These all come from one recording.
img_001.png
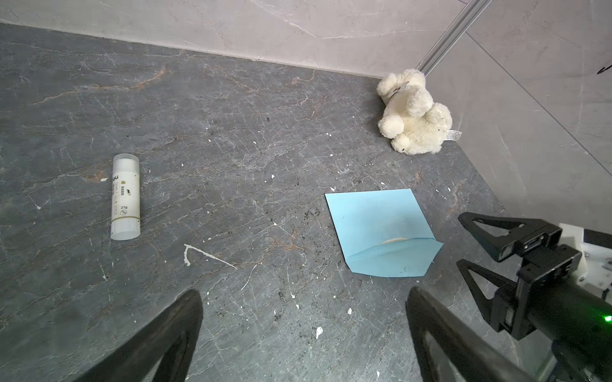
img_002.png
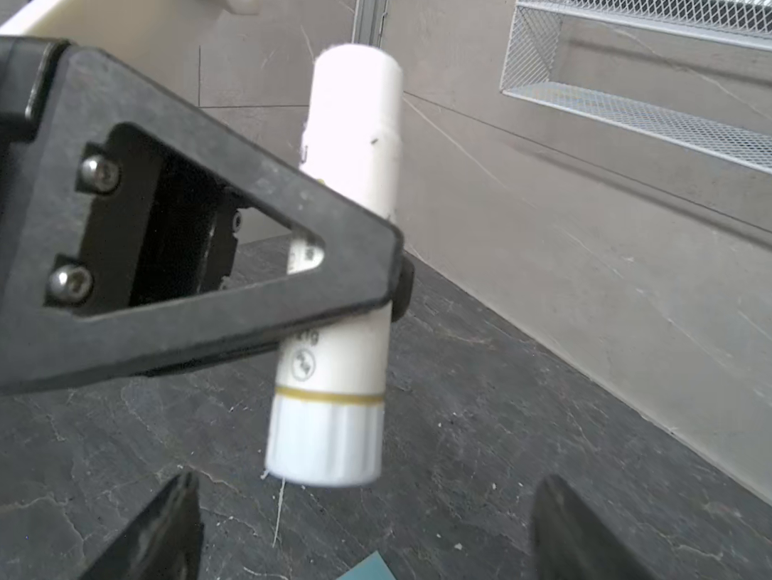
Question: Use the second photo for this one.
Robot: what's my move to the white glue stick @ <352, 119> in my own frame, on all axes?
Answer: Move the gripper 0.3 cm left, 5.7 cm up and 4.7 cm forward.

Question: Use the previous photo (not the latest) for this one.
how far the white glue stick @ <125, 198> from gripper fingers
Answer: Close to 25.2 cm.

